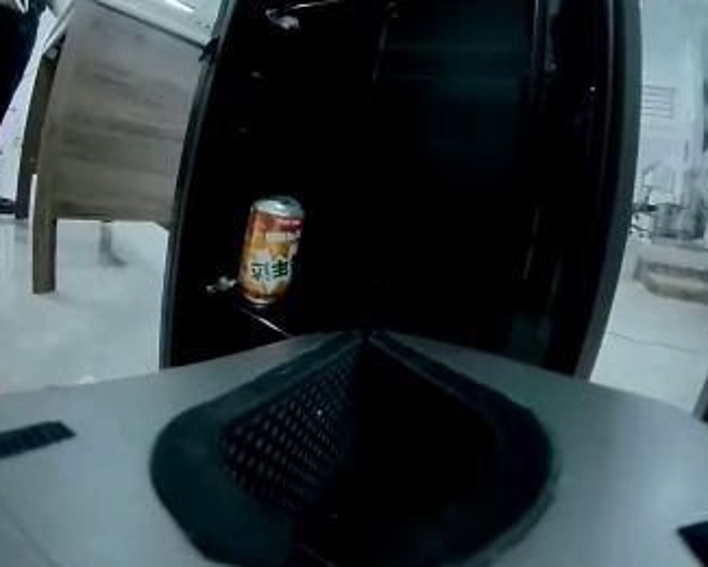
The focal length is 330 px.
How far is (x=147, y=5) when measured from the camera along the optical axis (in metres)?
3.237

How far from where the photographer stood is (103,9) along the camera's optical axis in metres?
0.465

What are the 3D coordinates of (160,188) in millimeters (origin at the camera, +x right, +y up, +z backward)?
(-527, 222, -793)

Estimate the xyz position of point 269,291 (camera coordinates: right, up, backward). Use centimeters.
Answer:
(-9.6, -1.1, -37.9)

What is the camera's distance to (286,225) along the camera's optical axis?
352 millimetres

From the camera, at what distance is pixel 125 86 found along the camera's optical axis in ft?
1.970

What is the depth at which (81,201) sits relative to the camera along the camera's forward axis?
25.38 inches

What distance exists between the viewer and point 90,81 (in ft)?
1.746

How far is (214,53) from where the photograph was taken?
276mm

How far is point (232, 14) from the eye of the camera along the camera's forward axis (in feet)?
0.865

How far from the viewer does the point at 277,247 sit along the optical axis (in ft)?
1.176
